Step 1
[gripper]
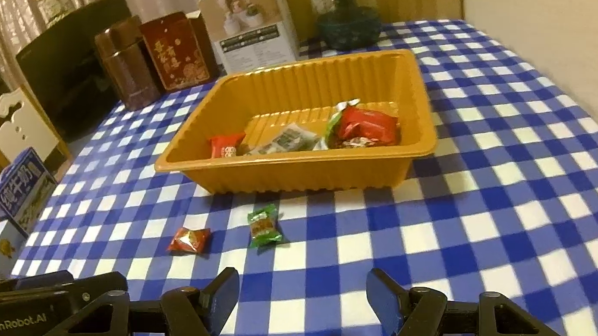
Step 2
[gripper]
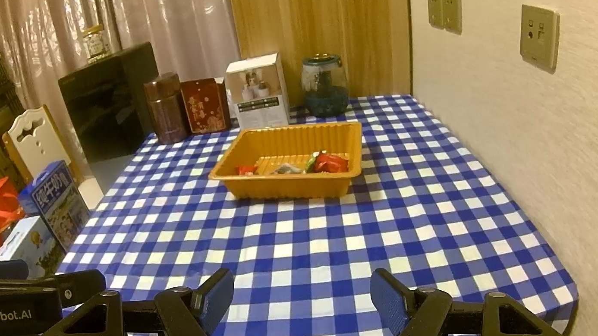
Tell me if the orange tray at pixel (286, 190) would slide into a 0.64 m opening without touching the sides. yes
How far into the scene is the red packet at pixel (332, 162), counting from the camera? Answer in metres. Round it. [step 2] 0.61 m
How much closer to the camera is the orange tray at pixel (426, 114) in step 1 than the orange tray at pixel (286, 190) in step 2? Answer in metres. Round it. 0.31 m
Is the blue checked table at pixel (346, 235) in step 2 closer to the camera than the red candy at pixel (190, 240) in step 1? no
